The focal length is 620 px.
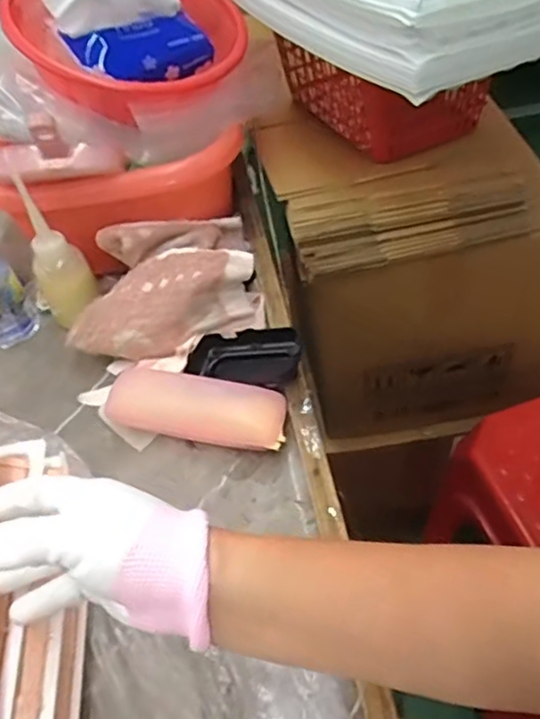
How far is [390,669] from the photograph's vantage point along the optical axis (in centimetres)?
31.0

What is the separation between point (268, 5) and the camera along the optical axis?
23.30 inches

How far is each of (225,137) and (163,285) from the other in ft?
0.598

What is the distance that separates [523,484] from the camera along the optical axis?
26.20 inches

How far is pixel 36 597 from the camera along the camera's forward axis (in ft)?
1.169

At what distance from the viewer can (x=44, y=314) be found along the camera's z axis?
2.216 feet

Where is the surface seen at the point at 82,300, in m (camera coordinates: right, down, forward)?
(-0.190, -0.061, 0.649)

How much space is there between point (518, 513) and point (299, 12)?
54.2cm

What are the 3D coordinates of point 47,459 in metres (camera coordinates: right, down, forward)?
(-0.157, 0.070, 0.463)

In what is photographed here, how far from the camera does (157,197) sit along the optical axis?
64.1 cm

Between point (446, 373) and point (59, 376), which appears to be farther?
point (446, 373)

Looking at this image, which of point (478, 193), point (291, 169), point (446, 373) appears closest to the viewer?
point (478, 193)

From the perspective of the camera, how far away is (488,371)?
80.6 centimetres

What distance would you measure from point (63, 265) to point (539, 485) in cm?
54.9

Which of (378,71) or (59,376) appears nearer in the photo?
(378,71)

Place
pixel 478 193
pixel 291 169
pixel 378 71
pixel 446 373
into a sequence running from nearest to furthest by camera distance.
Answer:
pixel 378 71 → pixel 478 193 → pixel 291 169 → pixel 446 373

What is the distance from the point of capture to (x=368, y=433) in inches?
35.09

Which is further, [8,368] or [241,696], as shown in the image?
[8,368]

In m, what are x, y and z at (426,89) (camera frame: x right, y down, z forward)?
(0.118, -0.205, 0.450)

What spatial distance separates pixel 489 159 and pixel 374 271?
0.576ft

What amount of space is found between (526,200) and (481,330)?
0.181m

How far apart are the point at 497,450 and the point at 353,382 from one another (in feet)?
0.674

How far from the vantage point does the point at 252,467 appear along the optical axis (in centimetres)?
52.5
